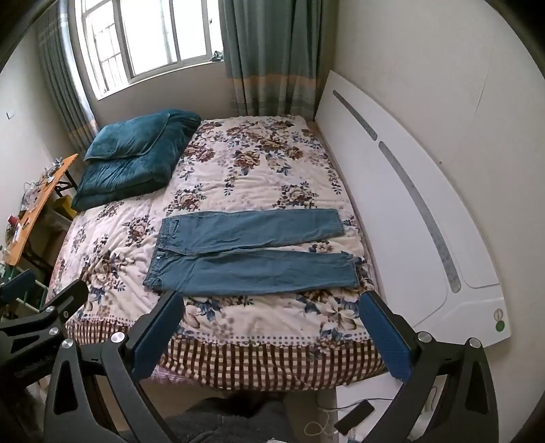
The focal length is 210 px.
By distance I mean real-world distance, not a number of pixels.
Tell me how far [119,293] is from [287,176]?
103.9 cm

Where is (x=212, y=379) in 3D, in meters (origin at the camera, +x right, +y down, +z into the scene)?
(-0.195, 0.499, 0.558)

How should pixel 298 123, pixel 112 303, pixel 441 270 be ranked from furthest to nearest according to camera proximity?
pixel 298 123 > pixel 112 303 > pixel 441 270

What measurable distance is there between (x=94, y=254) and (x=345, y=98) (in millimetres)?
1743

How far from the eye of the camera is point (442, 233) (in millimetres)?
497

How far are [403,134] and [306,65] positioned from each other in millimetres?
1116

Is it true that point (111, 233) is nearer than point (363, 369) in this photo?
No

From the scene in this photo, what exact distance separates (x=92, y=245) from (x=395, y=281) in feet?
4.973

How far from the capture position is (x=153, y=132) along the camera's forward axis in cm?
110.3

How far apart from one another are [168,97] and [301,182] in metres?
1.534

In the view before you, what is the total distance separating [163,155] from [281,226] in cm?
84.8

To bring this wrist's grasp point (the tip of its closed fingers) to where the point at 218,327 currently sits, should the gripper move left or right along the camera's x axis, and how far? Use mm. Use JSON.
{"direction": "left", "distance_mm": 186}

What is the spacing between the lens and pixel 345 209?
99.3 centimetres

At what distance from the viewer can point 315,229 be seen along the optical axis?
921 mm

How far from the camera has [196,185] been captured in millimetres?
1100

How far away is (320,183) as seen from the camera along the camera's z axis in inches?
43.17

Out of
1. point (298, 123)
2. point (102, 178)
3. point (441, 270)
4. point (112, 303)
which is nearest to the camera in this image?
point (441, 270)

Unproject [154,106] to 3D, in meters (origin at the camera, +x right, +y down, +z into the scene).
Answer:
(-1.113, -1.212, 1.525)

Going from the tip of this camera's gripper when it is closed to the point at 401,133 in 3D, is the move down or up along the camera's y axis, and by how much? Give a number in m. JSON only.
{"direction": "up", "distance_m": 0.439}

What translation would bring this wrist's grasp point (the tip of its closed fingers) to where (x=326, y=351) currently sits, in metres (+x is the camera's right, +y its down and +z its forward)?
(0.194, 0.379, 0.493)

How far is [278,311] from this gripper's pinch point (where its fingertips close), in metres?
0.639

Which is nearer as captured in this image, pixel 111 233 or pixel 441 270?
pixel 441 270

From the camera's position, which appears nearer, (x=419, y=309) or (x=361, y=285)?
(x=419, y=309)

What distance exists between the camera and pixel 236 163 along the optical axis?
1186 millimetres

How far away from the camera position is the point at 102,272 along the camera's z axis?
77.3 cm

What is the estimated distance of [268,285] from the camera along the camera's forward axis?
77.1 centimetres

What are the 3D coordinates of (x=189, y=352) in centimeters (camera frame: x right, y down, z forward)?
(-28.6, 42.8, 61.7)
